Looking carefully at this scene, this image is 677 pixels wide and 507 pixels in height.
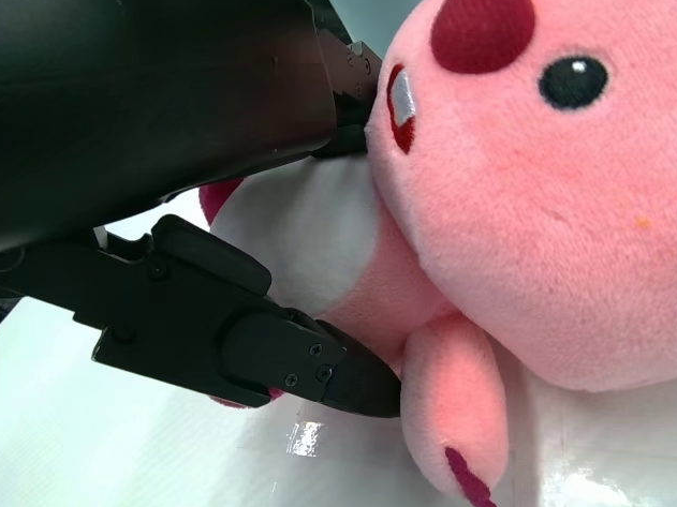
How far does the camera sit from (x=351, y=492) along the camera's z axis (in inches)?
5.13

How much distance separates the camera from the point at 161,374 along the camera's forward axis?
0.083m

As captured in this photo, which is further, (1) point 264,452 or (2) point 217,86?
(1) point 264,452

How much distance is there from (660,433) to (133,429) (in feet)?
0.660

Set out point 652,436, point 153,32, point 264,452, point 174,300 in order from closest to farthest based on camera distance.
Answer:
point 153,32 < point 174,300 < point 652,436 < point 264,452

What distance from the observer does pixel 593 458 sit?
10.6 cm

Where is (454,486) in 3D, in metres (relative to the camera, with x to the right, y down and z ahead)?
(0.026, 0.053, 0.096)

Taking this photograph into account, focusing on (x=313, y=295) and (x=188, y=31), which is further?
(x=313, y=295)

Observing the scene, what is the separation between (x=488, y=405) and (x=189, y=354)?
0.234 feet

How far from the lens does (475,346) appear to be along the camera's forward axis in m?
0.112

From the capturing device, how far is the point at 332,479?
13.6 cm

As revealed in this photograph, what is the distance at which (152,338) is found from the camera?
8.2 centimetres

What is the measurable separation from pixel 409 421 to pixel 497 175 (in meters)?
0.063

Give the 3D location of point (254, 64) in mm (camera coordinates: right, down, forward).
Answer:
(-14, -32, 72)

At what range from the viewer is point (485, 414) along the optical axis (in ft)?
0.335

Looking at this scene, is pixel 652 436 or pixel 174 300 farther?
pixel 652 436

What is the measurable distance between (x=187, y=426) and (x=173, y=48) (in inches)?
6.40

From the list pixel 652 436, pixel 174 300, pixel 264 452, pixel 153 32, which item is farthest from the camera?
pixel 264 452

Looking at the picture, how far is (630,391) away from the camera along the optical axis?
0.111 metres

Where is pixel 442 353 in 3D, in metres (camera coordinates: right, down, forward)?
(0.027, 0.026, 0.109)

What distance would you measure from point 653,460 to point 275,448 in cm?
11.4

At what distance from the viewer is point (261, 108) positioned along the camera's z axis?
0.074m

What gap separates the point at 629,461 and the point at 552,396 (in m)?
0.023
